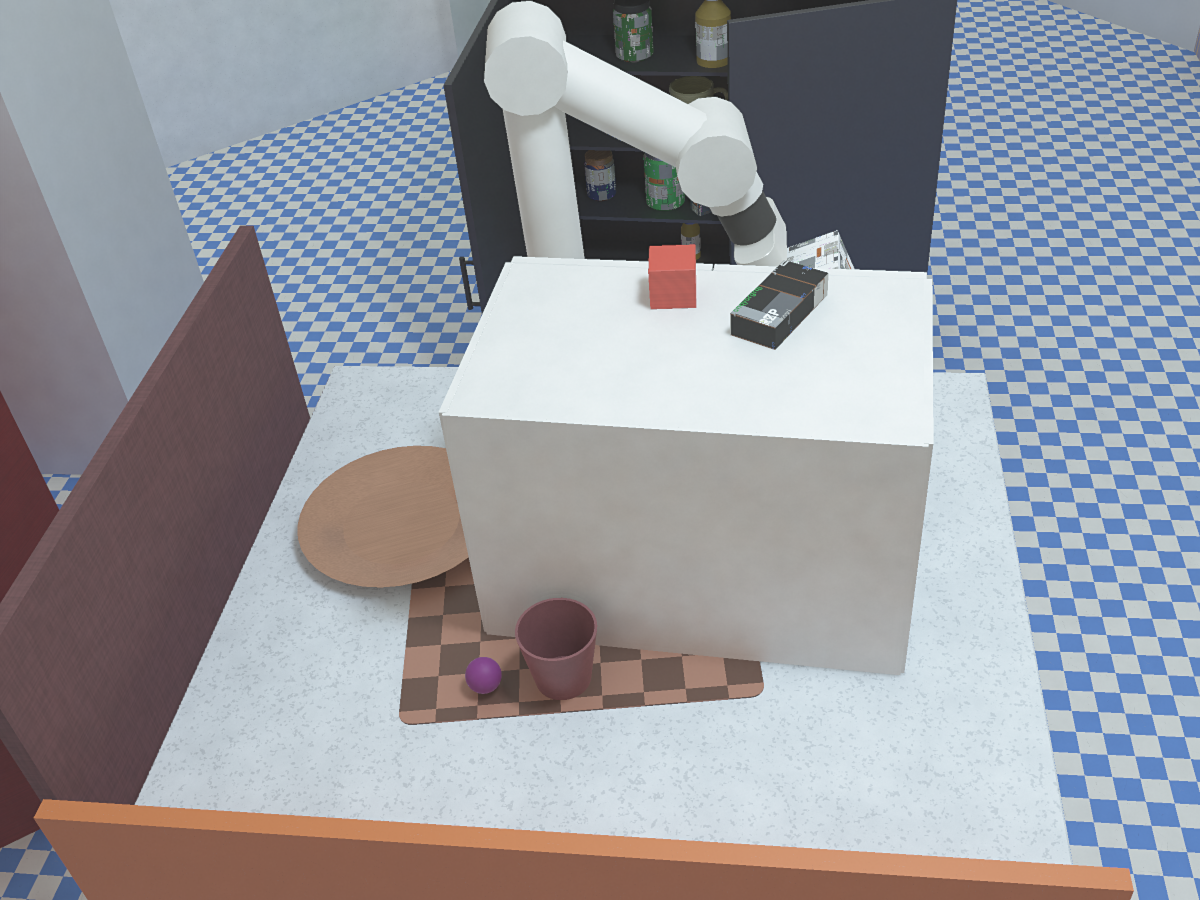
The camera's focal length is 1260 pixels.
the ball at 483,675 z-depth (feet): 4.4
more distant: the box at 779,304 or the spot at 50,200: spot at 50,200
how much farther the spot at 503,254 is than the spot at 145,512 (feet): 3.3
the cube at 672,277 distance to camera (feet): 4.3
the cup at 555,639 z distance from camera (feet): 4.6
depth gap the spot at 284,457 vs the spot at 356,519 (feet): 0.8
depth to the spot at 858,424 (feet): 3.8
